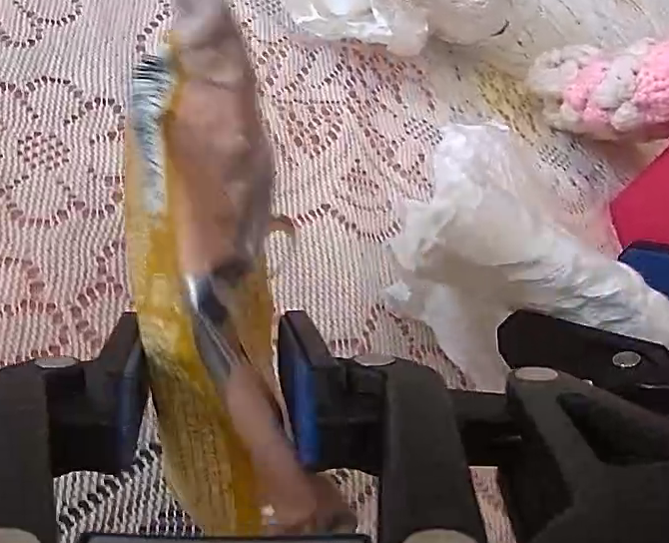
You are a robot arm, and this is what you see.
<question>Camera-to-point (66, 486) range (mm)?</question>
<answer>176 millimetres</answer>
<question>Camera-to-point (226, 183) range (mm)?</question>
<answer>122 millimetres</answer>
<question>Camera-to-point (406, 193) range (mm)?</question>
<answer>274 millimetres</answer>
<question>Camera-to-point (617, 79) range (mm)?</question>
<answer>277 millimetres</answer>
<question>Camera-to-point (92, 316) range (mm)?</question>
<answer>202 millimetres</answer>
